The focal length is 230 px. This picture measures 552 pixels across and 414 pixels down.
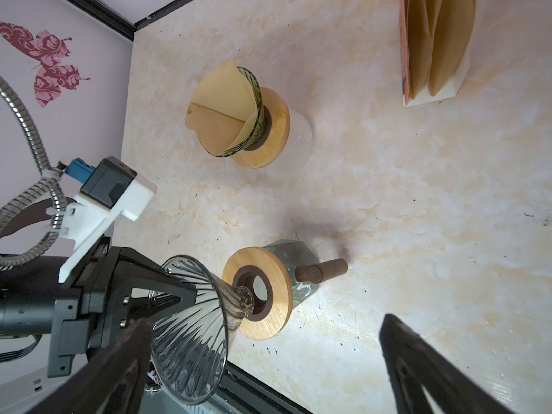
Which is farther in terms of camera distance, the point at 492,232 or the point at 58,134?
the point at 58,134

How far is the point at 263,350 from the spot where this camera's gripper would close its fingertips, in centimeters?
34.9

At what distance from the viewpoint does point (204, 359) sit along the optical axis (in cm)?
20.1

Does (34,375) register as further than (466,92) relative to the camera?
Yes

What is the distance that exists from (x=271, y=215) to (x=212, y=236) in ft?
0.475

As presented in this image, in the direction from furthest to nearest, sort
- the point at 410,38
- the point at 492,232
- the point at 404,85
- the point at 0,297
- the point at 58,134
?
1. the point at 58,134
2. the point at 404,85
3. the point at 492,232
4. the point at 410,38
5. the point at 0,297

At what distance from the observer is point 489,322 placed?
0.856 ft

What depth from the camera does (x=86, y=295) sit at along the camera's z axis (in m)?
0.161

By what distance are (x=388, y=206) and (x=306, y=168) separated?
0.128 m

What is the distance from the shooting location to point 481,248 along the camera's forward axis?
264 millimetres

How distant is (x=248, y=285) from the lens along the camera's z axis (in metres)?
0.296

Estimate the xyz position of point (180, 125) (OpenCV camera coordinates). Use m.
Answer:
(-0.225, -0.180, 0.526)

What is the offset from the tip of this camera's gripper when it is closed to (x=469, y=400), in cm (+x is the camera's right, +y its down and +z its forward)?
(5.3, -0.3, -3.6)

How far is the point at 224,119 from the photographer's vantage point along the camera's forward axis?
28.6cm

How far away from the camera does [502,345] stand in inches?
10.07

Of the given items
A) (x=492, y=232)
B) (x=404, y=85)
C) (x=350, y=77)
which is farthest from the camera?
(x=350, y=77)

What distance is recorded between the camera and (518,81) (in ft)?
0.825

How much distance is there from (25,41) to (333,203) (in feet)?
2.571

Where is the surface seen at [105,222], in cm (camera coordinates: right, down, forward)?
(-13.5, 1.1, 17.7)

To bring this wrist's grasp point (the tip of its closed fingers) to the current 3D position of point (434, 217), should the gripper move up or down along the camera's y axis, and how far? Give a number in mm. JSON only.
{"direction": "up", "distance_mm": 36}

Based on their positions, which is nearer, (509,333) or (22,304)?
(22,304)

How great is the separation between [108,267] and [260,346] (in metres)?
0.296

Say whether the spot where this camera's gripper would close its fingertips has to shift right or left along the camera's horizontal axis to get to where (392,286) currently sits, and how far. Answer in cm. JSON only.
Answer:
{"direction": "right", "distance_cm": 15.2}

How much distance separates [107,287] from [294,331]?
0.280 meters

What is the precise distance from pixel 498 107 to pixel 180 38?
61.7 cm

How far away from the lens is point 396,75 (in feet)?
1.008

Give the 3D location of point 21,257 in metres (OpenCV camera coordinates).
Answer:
(-0.189, 0.035, 0.164)
